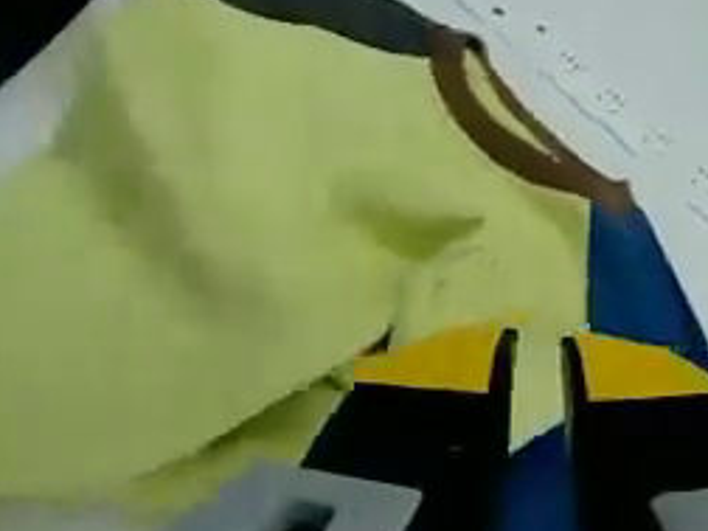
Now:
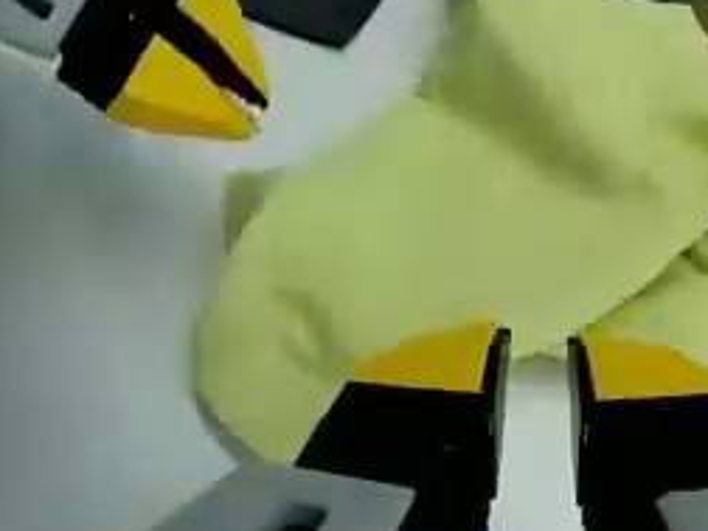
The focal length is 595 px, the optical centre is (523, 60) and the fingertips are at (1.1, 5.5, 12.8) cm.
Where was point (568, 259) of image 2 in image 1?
[157, 384]
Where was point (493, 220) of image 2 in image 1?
[82, 315]
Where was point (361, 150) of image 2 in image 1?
out of view
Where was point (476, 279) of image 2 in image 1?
[54, 385]
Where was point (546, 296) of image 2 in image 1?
[118, 428]
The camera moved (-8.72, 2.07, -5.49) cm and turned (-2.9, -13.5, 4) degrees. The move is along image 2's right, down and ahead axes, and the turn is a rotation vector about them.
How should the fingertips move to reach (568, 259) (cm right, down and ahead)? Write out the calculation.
Same point in image 1: (157, 384)
Lens distortion: too large to triangulate
Estimated depth: about 20.5 cm
Right of the camera: about 1.6 cm
Down from the camera: about 7.2 cm
From the fingertips = (right, down, depth) - fingertips = (1.6, 7.2, 20.5) - (1.1, 5.5, 12.8) = (0.5, 1.7, 7.7) cm
Between the fingers? no
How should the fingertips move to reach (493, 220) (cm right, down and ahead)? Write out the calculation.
Same point in image 1: (82, 315)
Lens distortion: too large to triangulate
Estimated depth: about 22.4 cm
Right of the camera: about -1.2 cm
Down from the camera: about 6.2 cm
From the fingertips = (right, down, depth) - fingertips = (-1.2, 6.2, 22.4) - (1.1, 5.5, 12.8) = (-2.3, 0.7, 9.6) cm
Between the fingers? no
